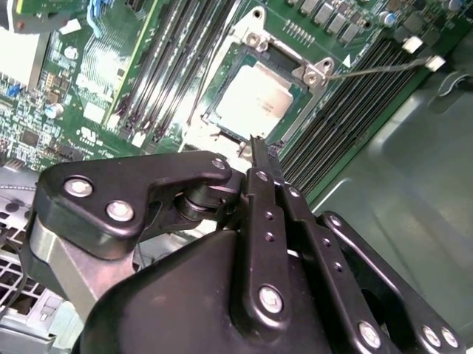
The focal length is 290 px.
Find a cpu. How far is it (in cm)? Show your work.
Location: (255, 99)
Edges: (235, 133), (273, 75)
Size in pixels = √((273 − 235)² + (133 − 75)²) = 69 px
Actual size ≈ 4.7 cm
Depth = focal length × actual size / size in pixels = 290 × 4.7 / 69 = 19.8 cm
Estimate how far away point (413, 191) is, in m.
0.170
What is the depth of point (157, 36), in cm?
18.2
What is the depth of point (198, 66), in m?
0.193
